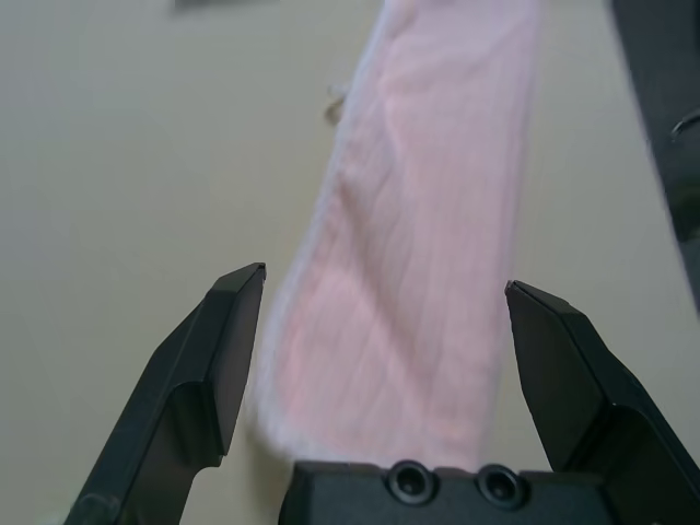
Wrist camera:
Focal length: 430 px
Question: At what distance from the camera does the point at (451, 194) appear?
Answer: Close to 0.237 m.

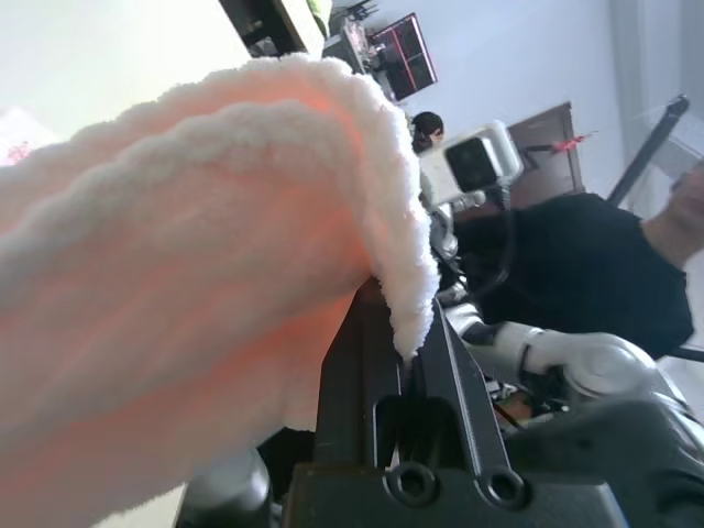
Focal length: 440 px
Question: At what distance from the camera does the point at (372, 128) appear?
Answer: Close to 0.140 m.

